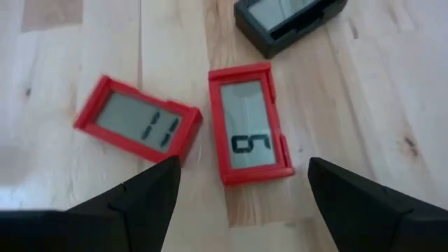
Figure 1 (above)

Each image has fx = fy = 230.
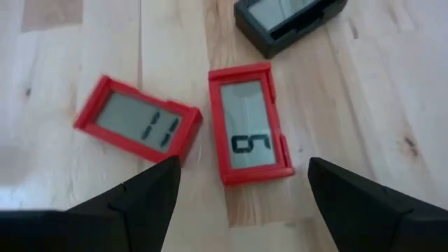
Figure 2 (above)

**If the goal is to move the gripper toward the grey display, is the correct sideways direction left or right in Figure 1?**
Left

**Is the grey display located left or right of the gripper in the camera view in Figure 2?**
Left

